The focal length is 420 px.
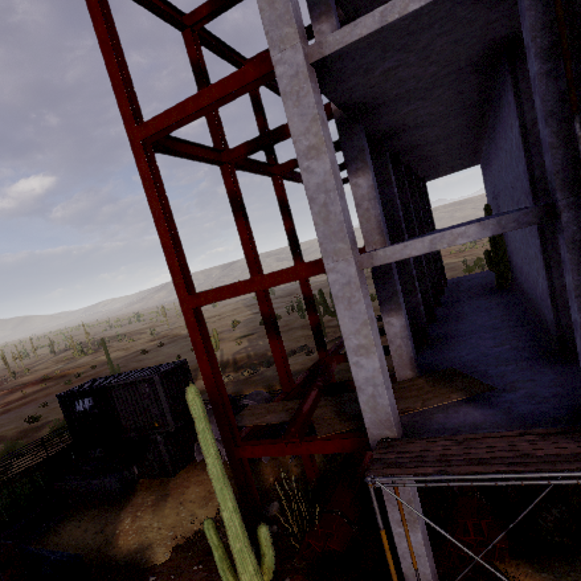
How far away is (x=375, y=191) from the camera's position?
1220cm

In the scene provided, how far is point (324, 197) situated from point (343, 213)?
0.47 m

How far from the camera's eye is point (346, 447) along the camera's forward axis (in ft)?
30.3

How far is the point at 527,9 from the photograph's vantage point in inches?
278

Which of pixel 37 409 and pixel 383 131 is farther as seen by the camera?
pixel 37 409

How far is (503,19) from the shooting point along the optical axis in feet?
30.7

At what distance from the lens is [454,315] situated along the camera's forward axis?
20.2 meters

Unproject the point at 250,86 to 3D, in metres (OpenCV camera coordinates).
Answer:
(-0.85, -4.14, 9.29)

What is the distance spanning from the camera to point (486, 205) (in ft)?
78.2

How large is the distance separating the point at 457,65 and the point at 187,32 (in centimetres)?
789

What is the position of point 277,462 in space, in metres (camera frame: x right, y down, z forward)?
(-0.57, 7.30, 17.11)

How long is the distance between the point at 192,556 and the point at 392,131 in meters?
15.7

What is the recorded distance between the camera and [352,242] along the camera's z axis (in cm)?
871

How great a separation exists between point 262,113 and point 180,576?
16.8 metres

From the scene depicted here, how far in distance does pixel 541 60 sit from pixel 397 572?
35.8ft

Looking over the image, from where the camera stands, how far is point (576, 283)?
23.7ft

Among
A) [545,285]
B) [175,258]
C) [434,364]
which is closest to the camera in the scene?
[175,258]

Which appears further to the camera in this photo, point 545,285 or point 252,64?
point 545,285

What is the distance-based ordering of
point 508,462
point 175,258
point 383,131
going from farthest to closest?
point 383,131
point 175,258
point 508,462

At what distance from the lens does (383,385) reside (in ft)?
28.3

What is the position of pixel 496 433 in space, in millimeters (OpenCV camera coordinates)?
(3742, 2628, 7629)

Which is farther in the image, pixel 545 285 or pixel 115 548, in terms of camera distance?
pixel 115 548

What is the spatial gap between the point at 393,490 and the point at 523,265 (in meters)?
10.9
